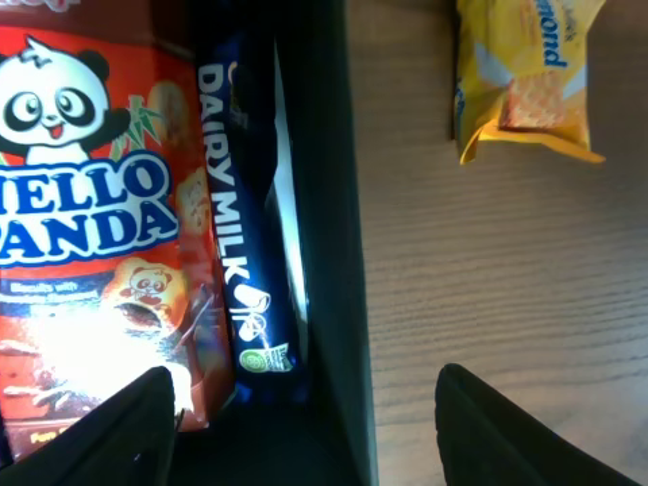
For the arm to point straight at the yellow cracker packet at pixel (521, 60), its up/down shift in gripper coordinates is 7 cm up.
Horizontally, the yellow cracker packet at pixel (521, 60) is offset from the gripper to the right.
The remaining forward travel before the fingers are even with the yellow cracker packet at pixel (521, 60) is 10 cm.
